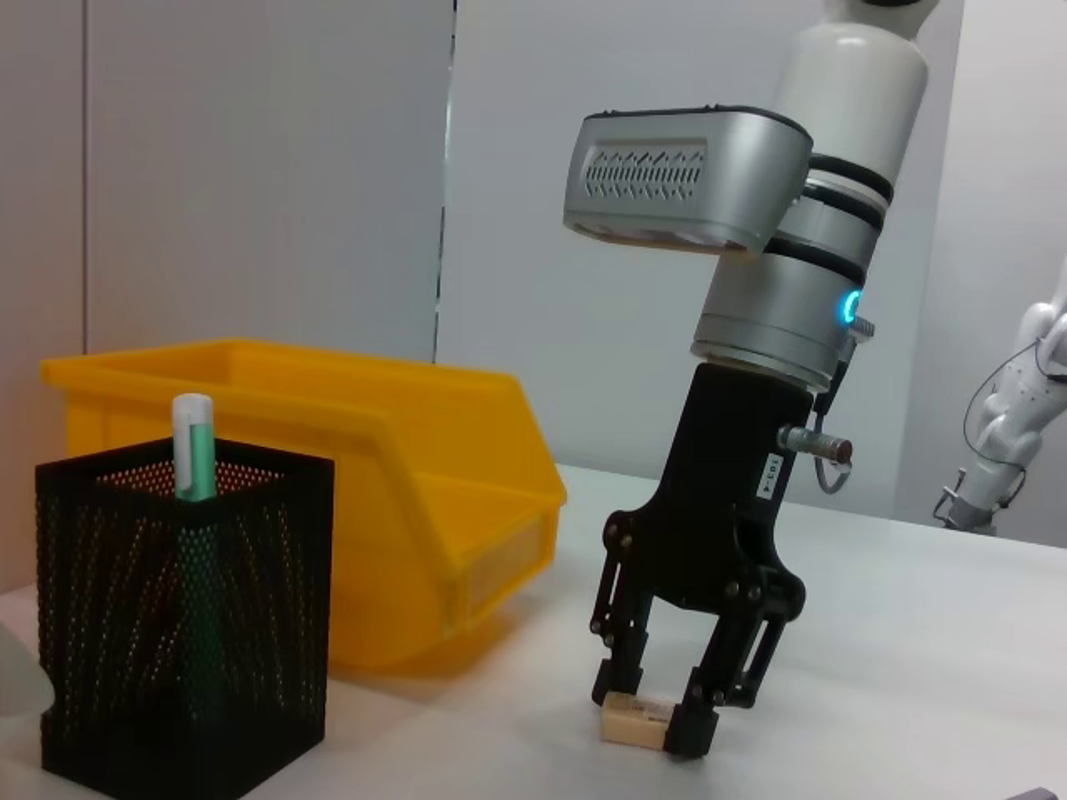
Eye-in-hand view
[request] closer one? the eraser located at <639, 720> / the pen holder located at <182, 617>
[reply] pen holder
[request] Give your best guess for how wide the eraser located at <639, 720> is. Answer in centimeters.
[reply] 2.7
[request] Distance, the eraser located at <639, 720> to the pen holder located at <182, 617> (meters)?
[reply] 0.183
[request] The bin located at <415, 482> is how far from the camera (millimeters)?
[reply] 418
